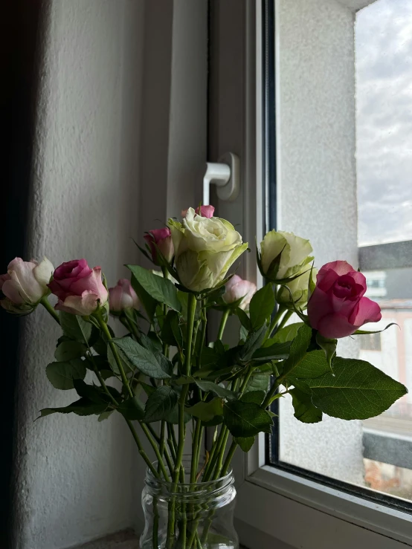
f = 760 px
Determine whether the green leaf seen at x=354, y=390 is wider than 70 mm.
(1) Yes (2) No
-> (2)
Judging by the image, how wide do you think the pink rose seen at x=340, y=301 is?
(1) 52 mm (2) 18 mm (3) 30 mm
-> (1)
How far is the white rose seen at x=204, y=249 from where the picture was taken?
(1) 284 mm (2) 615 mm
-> (2)
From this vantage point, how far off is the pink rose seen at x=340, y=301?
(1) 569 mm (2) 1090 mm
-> (1)
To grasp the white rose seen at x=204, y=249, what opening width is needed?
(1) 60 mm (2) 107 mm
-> (1)
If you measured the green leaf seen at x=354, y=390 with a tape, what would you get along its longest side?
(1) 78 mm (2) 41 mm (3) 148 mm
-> (1)
